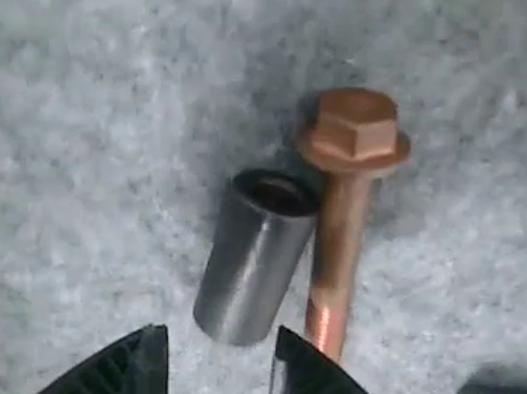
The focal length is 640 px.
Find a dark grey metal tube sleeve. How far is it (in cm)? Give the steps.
Position in the image: (252, 259)
Edge pixels: (221, 343), (283, 171)
Size in pixels = √((283 - 221)² + (343 - 171)²) = 183 px
Actual size ≈ 3.9 cm
Distance = focal length × actual size / size in pixels = 640 × 3.9 / 183 = 13.6 cm
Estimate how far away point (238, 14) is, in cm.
11.3
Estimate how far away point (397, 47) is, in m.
0.12
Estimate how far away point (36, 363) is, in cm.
15.8
